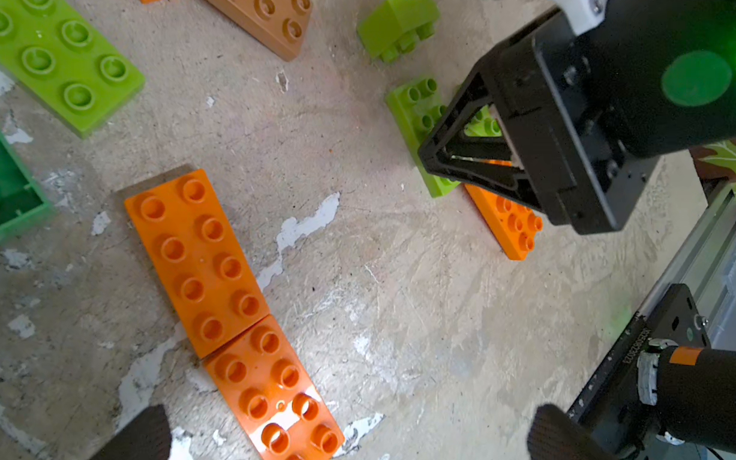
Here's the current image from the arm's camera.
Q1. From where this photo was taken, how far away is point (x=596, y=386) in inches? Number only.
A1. 12.1

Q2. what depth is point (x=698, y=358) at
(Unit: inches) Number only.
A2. 11.9

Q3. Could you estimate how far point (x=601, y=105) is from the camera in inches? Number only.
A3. 5.3

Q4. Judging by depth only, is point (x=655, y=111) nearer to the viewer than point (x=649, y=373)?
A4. Yes

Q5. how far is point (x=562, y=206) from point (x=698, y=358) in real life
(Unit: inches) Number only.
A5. 10.0

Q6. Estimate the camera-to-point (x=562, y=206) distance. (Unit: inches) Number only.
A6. 5.4

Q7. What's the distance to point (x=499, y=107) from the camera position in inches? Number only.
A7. 5.6

